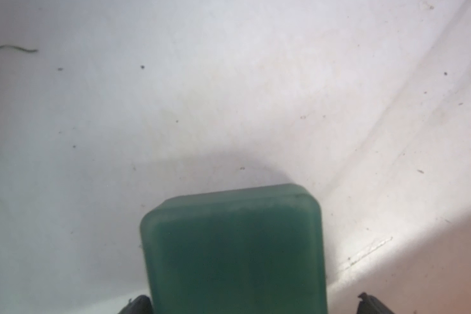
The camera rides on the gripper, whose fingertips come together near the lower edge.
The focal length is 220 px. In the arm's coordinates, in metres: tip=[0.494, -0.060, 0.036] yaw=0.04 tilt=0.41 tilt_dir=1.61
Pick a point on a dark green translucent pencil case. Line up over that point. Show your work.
Dark green translucent pencil case: pixel (237, 263)
Where the gripper would land: (259, 308)
Offset right in the image ≈ -0.008 m
Offset up in the image ≈ 0.024 m
Image right, in the arm's axes = (cos(yaw), sin(yaw)) = (cos(0.04), sin(0.04)) = (0.999, 0.040)
Image up, in the arm's axes = (-sin(yaw), cos(yaw)) = (-0.040, 0.999)
Move = offset right * image right + offset up * image up = -0.008 * (0.999, 0.040) + 0.024 * (-0.040, 0.999) = (-0.009, 0.024) m
New position = tip + move = (0.494, -0.060) + (-0.009, 0.024) = (0.485, -0.036) m
Length of the move = sqrt((-0.009)^2 + 0.024^2) = 0.026 m
Lined up before moving (within 0.02 m)? 0.026 >= 0.02, so no
